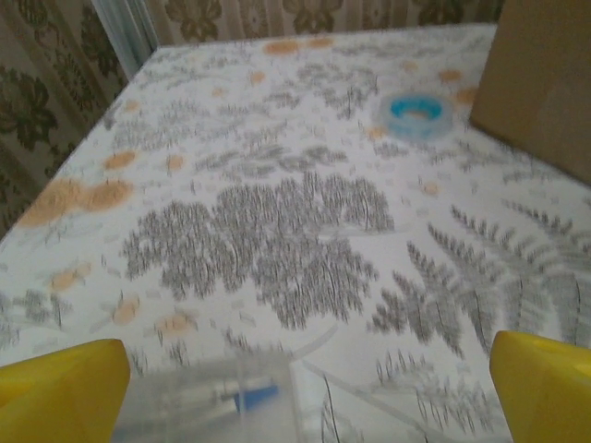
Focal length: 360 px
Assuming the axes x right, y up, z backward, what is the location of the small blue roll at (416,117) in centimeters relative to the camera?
(8.2, 7.3, -25.0)
